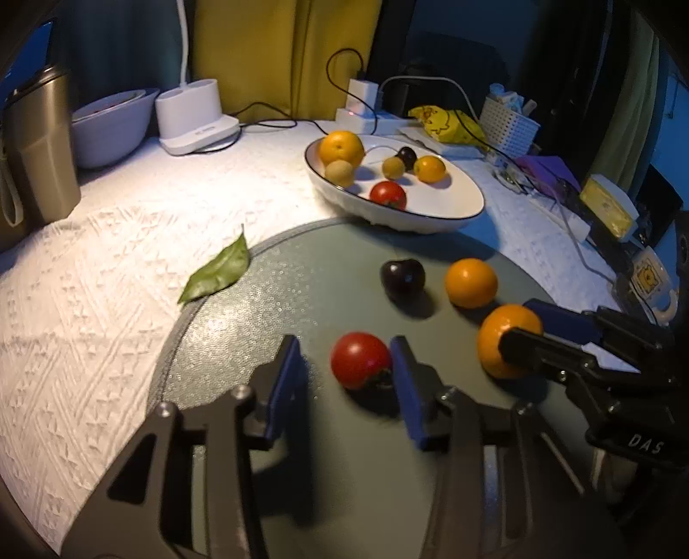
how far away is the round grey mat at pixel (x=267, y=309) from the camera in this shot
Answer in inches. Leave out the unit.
5.6

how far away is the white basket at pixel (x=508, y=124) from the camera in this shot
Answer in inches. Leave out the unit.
14.3

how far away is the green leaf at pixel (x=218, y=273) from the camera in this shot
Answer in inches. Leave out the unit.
5.9

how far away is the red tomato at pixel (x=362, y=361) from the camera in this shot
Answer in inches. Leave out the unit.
4.2

